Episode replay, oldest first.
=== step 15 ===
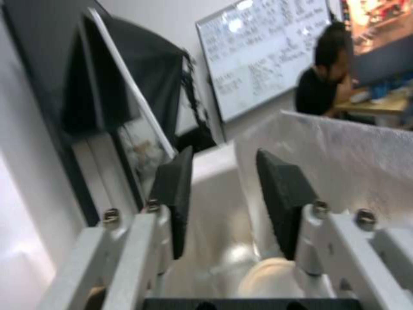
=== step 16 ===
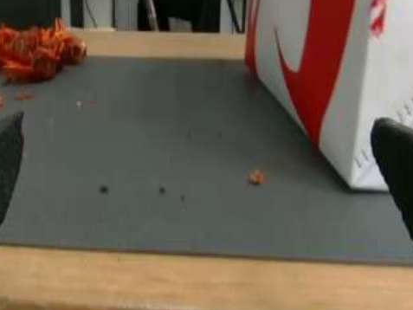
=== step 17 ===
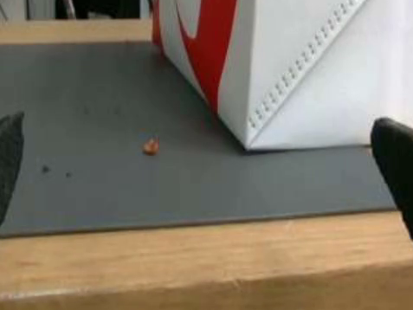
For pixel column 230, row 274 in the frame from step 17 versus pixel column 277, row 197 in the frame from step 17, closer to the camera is pixel column 230, row 274 in the frame from step 17.
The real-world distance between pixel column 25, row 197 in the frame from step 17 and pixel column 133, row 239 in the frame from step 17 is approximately 0.06m.
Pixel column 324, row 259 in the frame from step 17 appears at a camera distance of 0.16m.
